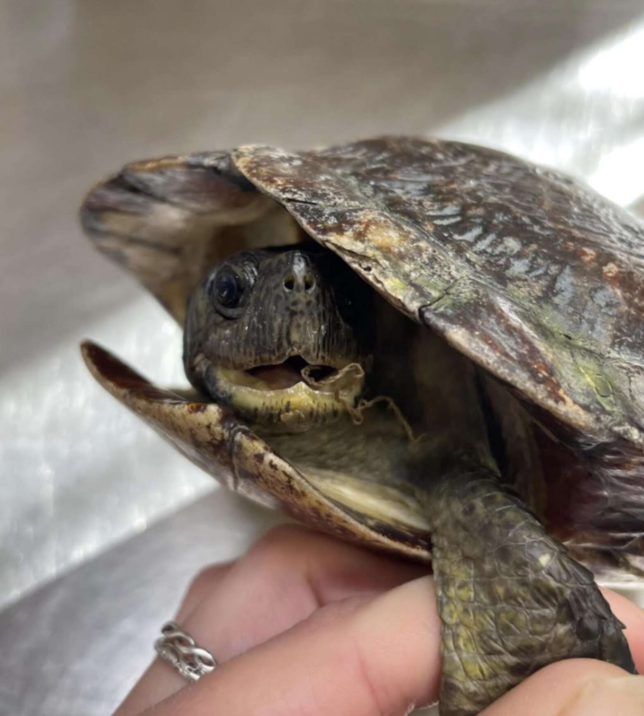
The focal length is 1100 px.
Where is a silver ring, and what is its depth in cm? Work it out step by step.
Position in the image: (183, 652)
Opposite edges: (161, 632), (208, 673)
Size in the image = sqrt((208 - 161)**2 + (673 - 632)**2) = 62 px
Real size ~ 1.6 cm
Distance from the camera = focal length * real size / size in the image = 1100 * 1.6 / 62 = 28.4 cm
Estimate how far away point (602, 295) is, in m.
0.238
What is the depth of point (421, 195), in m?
0.251
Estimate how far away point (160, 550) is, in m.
0.418
